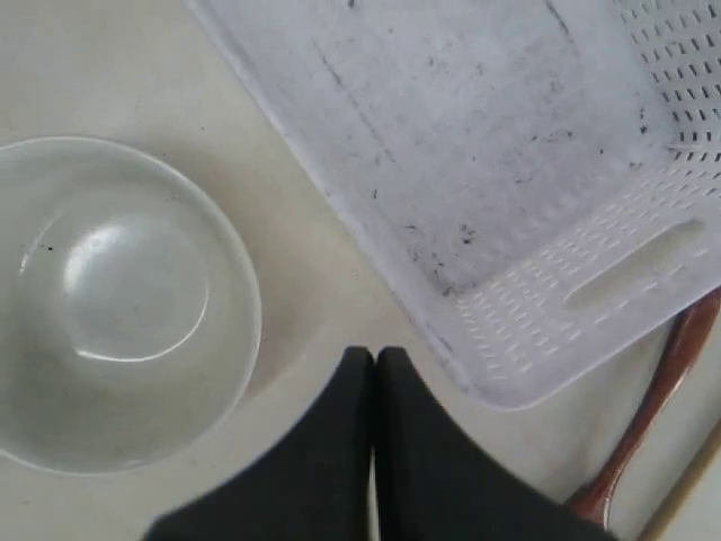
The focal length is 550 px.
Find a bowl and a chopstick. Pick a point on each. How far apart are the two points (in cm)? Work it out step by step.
Bowl: pixel (114, 303), depth ≈ 25.6 cm
Chopstick: pixel (681, 500), depth ≈ 28.2 cm
Difference in the image plane ≈ 29.3 cm
Depth difference = 28.2 - 25.6 = 2.6 cm
Distance = √(difference in the image plane² + depth difference²) = √(29.3² + 2.6²) = 29.4 cm
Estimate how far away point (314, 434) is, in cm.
8.0
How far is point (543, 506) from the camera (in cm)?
6.2
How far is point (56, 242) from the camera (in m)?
0.25
